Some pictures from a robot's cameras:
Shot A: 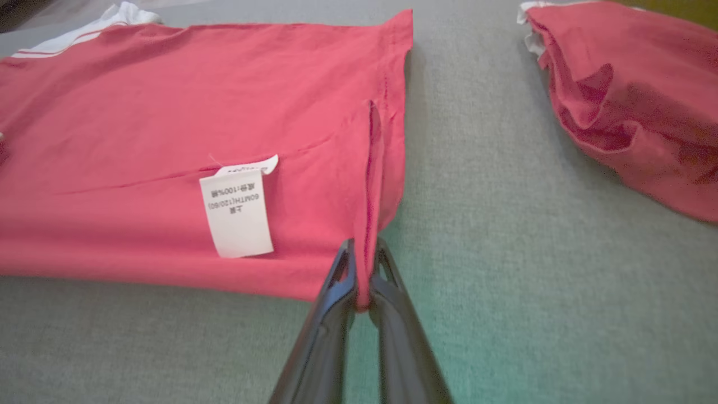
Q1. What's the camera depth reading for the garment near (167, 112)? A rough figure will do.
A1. 0.19m.

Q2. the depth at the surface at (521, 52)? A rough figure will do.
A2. 0.21m.

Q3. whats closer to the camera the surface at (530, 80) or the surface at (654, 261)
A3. The surface at (654, 261).

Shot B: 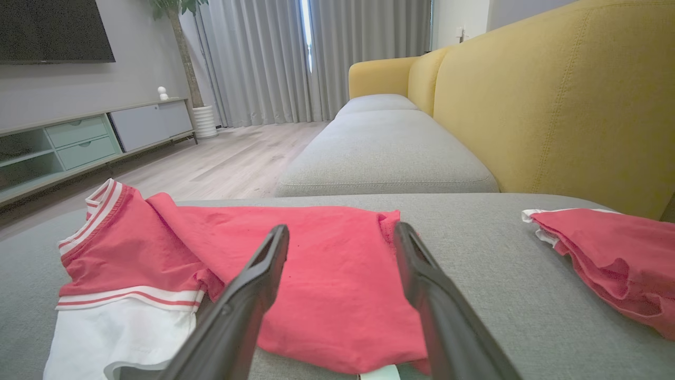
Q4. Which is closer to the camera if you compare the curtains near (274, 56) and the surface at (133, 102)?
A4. The surface at (133, 102).

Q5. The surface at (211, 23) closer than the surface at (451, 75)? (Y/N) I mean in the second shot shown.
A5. N.

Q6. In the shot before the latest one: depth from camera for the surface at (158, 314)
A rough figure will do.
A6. 0.14m.

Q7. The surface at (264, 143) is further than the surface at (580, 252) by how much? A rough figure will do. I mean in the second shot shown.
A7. 2.45m.

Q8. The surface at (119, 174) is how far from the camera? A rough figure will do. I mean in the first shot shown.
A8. 0.17m.

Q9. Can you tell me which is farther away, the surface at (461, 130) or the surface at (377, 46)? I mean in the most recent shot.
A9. The surface at (377, 46).

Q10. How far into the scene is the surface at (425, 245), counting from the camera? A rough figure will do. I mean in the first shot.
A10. 0.14m.

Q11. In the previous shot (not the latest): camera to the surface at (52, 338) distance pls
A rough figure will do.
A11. 0.14m.

